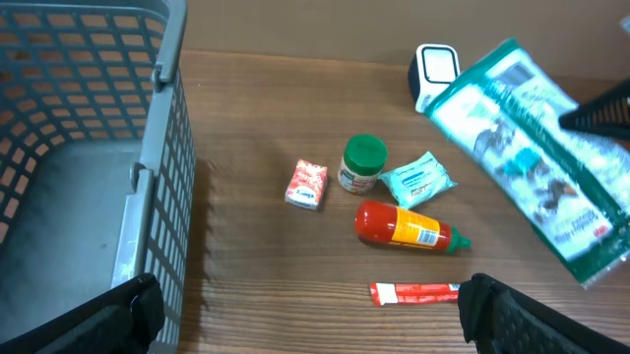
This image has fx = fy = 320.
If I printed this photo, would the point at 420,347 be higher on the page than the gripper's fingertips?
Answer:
no
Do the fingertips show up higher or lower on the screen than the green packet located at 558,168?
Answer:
lower
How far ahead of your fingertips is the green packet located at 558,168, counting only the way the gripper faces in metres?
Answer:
0.26 metres
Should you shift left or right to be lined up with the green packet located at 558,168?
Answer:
right
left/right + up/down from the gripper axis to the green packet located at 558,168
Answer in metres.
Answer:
0.28 metres to the right / 0.08 metres down
